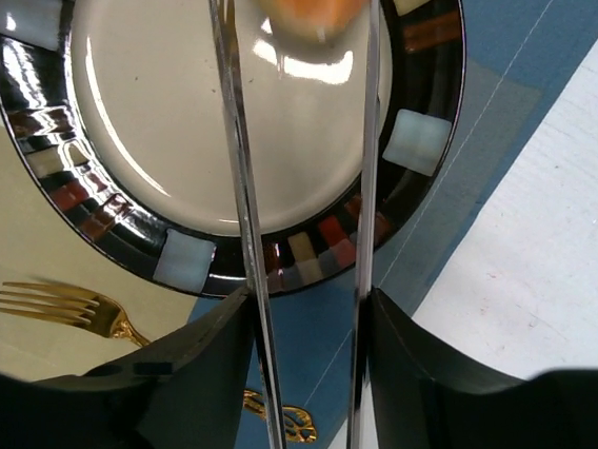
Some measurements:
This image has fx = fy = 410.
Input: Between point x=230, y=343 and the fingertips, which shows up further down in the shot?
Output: Point x=230, y=343
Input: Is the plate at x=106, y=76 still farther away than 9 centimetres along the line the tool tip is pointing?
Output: Yep
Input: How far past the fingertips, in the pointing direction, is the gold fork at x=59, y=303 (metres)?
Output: 0.050
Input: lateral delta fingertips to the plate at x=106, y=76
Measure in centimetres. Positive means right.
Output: -10.6
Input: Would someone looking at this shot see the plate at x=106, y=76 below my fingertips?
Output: Nope
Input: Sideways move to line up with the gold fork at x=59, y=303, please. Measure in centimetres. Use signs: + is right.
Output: -15.8
